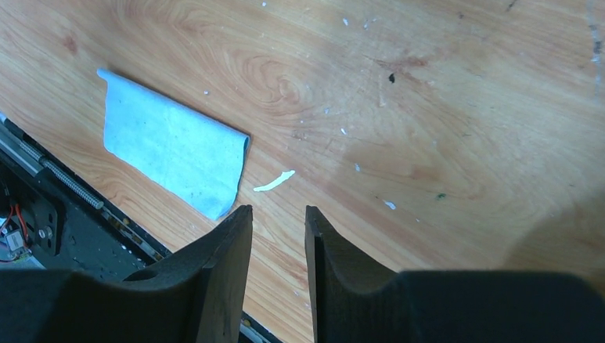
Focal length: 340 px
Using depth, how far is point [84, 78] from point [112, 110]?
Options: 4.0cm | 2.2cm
4.0cm
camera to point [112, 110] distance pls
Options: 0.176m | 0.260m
0.260m
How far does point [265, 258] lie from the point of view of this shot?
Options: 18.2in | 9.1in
9.1in
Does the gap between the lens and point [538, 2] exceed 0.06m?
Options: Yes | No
Yes
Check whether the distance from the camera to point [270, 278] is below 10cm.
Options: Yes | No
No
